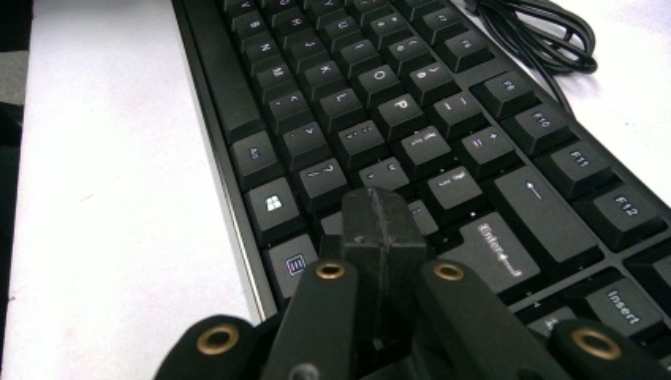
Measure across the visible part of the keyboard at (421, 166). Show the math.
Actual size ≈ 15.8 cm
Endpoints: (210, 139), (657, 198)
Size in pixels = √((657 − 210)² + (198 − 139)²) = 451 px
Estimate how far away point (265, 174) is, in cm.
12.7
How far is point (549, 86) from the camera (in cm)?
14.9
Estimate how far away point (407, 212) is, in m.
0.080
